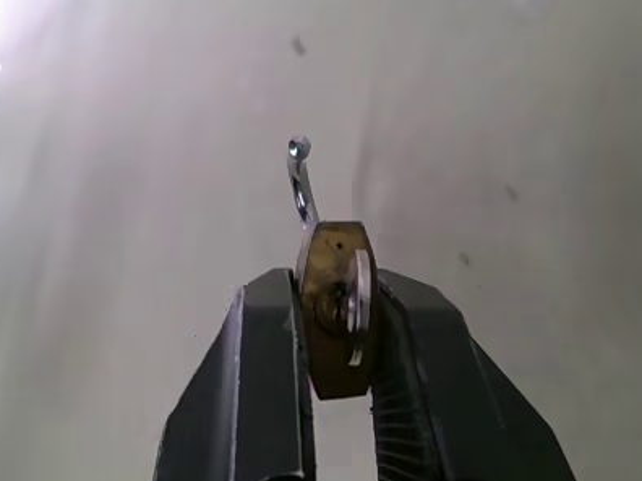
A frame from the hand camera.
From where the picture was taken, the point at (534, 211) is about 0.126 m away.
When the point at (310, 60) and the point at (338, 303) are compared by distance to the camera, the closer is the point at (338, 303).
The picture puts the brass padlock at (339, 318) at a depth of 0.091 m.
